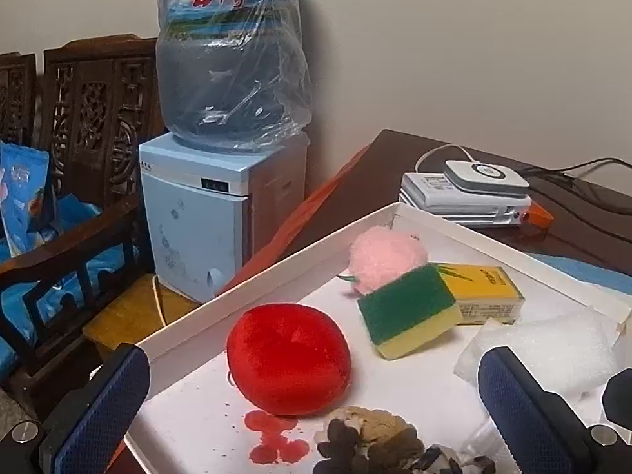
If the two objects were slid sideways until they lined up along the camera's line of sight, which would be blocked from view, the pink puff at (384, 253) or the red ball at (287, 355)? the pink puff
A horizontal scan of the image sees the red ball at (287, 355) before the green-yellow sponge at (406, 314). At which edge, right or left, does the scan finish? right
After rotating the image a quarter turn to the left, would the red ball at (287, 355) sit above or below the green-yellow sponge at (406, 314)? below
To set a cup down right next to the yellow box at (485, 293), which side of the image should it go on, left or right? right
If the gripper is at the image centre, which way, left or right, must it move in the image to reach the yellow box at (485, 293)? right
